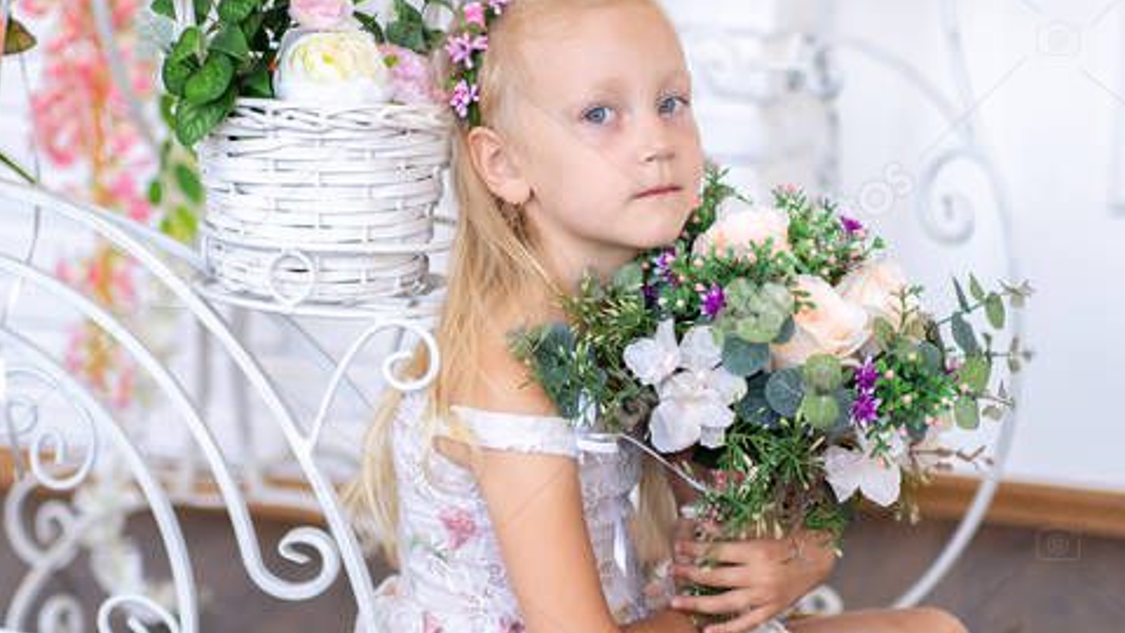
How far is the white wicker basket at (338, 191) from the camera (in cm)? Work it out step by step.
Endpoints: (202, 199), (443, 199)
Real size ≈ 20.8 cm
Size in pixels = 443 - 202 = 241 px
Focal length ≈ 2030 px
Depth = focal length * real size / size in pixels = 2030 * 20.8 / 241 = 175.2 cm
